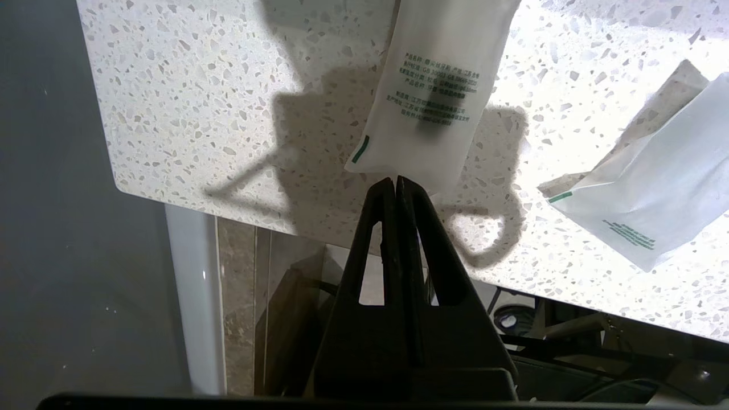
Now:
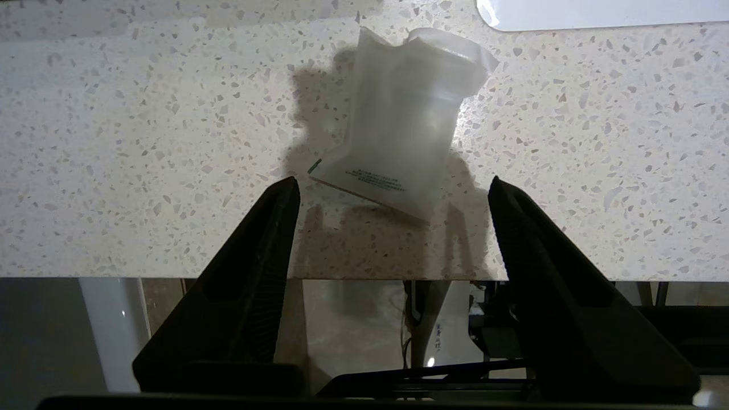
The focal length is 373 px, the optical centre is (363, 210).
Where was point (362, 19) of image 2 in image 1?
[698, 38]
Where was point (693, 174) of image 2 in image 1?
out of view
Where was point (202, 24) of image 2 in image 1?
out of view
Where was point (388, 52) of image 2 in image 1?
out of view
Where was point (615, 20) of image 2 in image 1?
out of view
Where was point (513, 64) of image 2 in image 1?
out of view
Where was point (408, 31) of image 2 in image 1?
out of view
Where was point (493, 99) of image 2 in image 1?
out of view
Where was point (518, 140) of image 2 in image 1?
out of view
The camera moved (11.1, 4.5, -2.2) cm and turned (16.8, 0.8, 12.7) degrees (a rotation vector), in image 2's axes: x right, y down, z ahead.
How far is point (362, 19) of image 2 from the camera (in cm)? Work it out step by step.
Same point in image 1: (698, 38)
Lens distortion: small
With the camera's turn undone = (698, 38) rotated by (-16.8, -0.8, -12.7) degrees = (625, 99)
Parallax in x = 625 - 362 = 263 px
Pixels from centre = 625 - 363 = 262 px
Depth = (focal length * move right - pixels from centre * move ahead) / parallax = (373 * 11.1 - 262 * (-2.2)) / 263 = (4140.3 - (-576.4)) / 263 = 4716.7 / 263 = 17.9 cm
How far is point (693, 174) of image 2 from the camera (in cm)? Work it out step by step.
Same point in image 1: out of view, so can't triangulate
Depth by eye: about 18.4 cm
